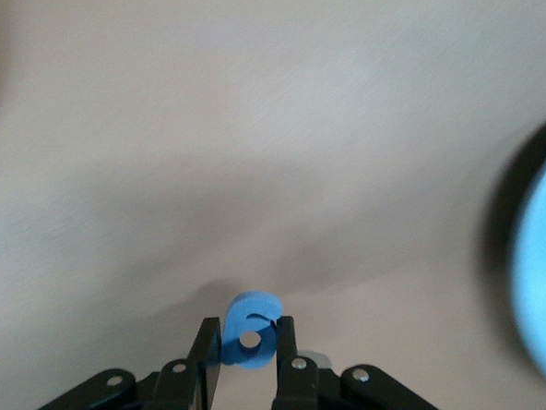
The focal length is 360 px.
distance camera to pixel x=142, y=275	202 millimetres.
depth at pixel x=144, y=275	202 millimetres.
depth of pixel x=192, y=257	202 millimetres.
